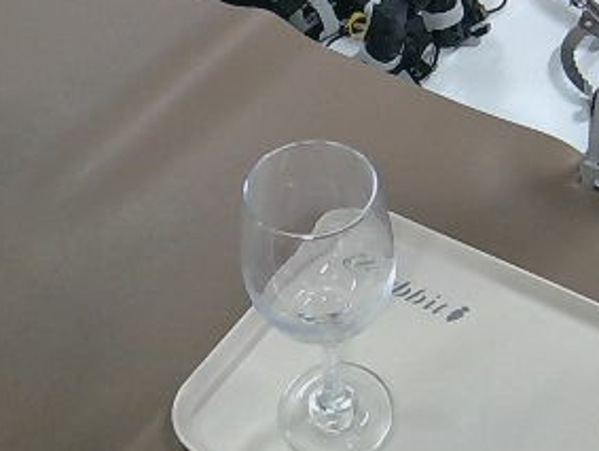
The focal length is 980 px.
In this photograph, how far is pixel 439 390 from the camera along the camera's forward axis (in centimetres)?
60.2

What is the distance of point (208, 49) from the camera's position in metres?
0.852

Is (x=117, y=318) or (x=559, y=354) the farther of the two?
(x=117, y=318)

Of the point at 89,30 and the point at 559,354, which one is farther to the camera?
the point at 89,30

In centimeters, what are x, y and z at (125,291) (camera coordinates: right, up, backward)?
(-12.1, -4.6, -67.9)

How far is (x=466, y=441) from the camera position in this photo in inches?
22.76

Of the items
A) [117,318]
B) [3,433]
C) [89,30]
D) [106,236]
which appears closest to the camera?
[3,433]

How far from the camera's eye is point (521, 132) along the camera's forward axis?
74.3 cm

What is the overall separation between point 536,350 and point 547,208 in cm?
12.0

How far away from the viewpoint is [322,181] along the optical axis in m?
0.476

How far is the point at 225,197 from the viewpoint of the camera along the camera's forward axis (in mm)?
729

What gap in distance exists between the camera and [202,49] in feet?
2.799

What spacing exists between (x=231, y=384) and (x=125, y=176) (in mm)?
216

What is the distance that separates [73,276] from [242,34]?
286 millimetres

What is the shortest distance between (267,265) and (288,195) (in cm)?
3.8

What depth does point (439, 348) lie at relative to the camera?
2.042ft

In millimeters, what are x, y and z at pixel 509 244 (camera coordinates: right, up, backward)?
(142, -13, -673)

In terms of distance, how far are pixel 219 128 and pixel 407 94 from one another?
0.505 feet

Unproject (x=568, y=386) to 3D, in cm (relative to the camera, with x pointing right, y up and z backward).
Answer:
(16.1, -9.6, -59.7)

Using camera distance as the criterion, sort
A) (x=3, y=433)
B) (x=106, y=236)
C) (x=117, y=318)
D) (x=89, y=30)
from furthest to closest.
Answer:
(x=89, y=30) > (x=106, y=236) > (x=117, y=318) > (x=3, y=433)

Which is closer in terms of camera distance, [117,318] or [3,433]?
[3,433]

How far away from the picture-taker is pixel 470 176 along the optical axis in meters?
0.719

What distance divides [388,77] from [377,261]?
37.1 cm
